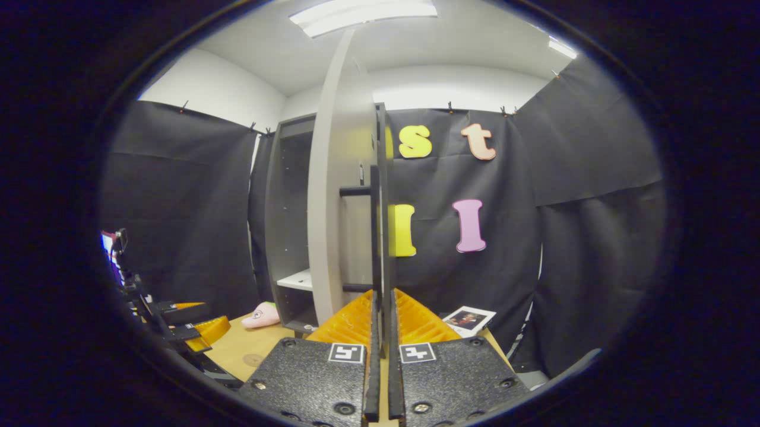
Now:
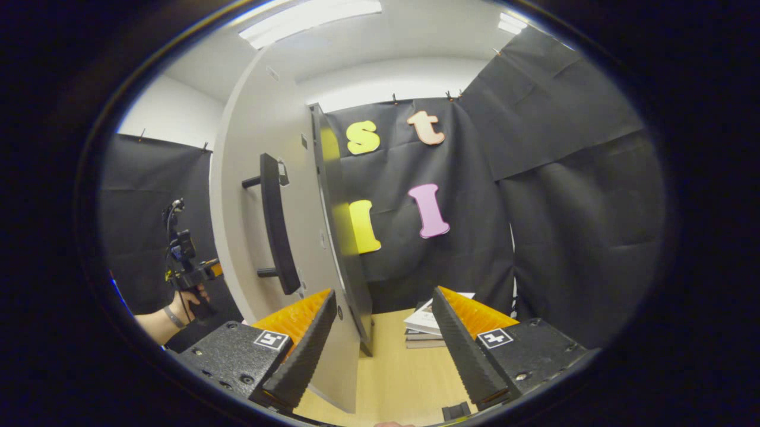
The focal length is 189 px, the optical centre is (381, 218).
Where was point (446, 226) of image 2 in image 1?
[483, 244]
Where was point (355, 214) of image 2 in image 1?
[399, 217]
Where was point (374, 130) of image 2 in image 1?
[427, 136]
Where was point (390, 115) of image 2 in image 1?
[445, 123]
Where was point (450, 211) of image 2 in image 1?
[490, 229]
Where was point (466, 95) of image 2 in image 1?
[521, 114]
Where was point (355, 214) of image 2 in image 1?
[398, 217]
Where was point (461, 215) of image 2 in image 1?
[499, 235]
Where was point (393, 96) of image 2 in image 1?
[449, 104]
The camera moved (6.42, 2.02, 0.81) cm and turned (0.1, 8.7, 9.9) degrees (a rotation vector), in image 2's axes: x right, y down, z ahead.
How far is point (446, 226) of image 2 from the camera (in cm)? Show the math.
Same point in image 1: (483, 244)
Lens distortion: too large to triangulate
Depth ~ 88.2 cm
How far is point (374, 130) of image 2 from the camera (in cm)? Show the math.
Same point in image 1: (427, 136)
Lens distortion: too large to triangulate
Depth ~ 99.2 cm
